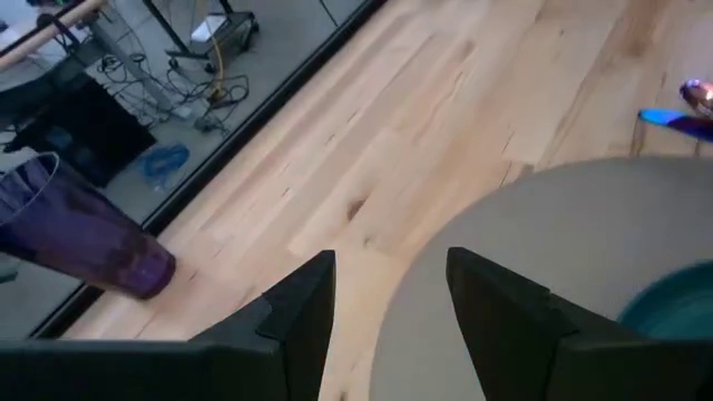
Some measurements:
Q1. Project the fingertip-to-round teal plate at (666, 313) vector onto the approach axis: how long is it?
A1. 8.2 centimetres

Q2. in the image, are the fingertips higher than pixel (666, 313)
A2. yes

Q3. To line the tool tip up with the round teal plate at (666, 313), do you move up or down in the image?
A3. down

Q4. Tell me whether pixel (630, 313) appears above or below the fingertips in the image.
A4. below

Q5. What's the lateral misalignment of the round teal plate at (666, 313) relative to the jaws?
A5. 17.2 centimetres right

